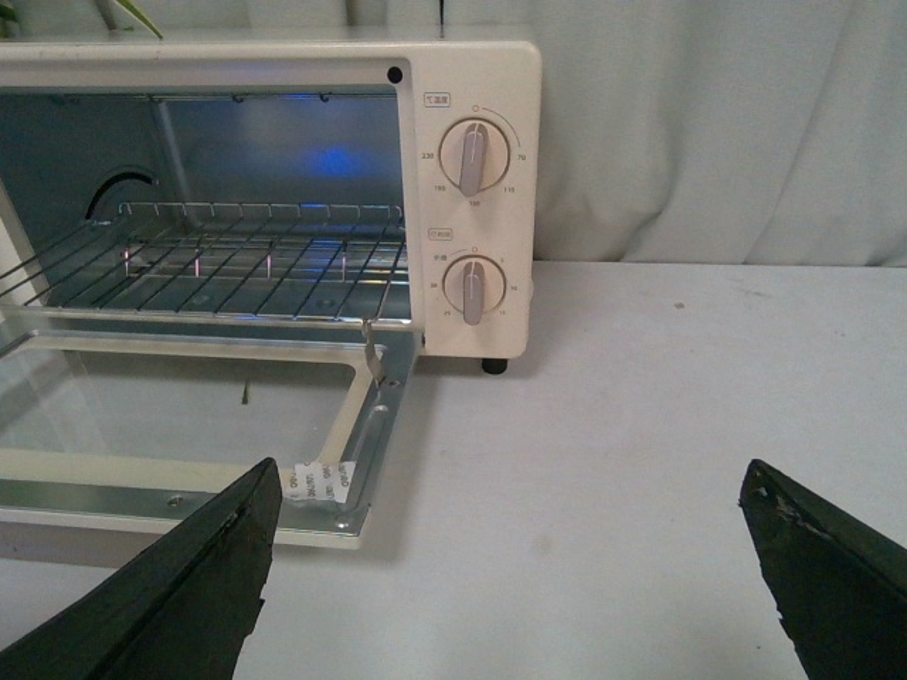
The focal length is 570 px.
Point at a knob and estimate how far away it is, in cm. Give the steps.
Position in the image: (474, 155)
Opposite edges: (444, 172), (505, 136)
Span in the image = √((505 − 444)² + (172 − 136)²) = 71 px
Physical span ≈ 3.6 cm
Depth = focal length × physical span / span in the image = 570 × 3.6 / 71 = 28.9 cm
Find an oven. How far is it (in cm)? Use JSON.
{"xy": [250, 223], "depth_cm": 52.3}
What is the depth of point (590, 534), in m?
0.28
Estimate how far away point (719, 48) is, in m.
0.43
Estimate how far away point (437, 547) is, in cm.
27.0
